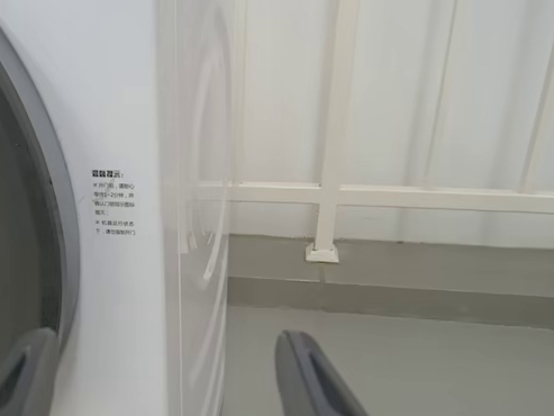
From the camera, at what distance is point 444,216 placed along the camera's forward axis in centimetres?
132.5

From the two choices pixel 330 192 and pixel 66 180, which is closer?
pixel 66 180

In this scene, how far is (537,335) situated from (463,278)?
6.46 inches

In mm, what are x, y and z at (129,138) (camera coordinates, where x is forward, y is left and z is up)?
(340, 92, 44)

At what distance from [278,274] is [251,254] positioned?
95mm

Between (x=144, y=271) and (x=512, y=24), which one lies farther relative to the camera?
(x=512, y=24)

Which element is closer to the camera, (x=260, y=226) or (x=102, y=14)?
(x=102, y=14)

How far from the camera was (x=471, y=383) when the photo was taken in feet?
3.146

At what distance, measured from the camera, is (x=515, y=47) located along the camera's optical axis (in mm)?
1172

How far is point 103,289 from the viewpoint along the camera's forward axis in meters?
0.376

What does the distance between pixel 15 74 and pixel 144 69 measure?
79 mm

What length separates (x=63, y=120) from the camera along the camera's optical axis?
13.29 inches

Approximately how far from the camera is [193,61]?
432 mm

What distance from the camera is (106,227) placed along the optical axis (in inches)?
14.17

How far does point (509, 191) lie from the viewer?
1.211 m

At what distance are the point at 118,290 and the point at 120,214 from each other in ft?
0.192

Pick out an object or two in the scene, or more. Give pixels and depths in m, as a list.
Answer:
- white railing (343, 80): 1.107 m

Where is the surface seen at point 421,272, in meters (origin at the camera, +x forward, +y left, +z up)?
(1.213, -0.289, -0.137)
